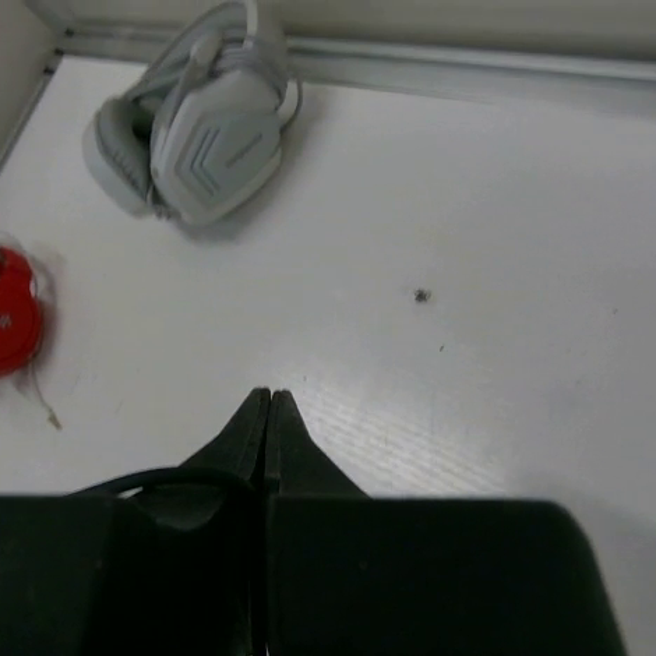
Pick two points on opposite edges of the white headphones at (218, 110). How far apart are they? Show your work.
True size ≈ 17.0 cm
Edges: (120, 202), (285, 50)
Size in pixels = sqrt((285 - 120)^2 + (202 - 50)^2) = 224 px
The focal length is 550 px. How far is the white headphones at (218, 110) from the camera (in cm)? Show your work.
Depth = focal length * true size / size in pixels = 550 * 17.0 / 224 = 41.7 cm
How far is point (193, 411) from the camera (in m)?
0.417
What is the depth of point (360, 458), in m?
0.343
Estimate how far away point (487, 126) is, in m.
0.368
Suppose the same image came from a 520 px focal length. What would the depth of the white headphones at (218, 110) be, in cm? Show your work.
Depth = focal length * true size / size in pixels = 520 * 17.0 / 224 = 39.5 cm
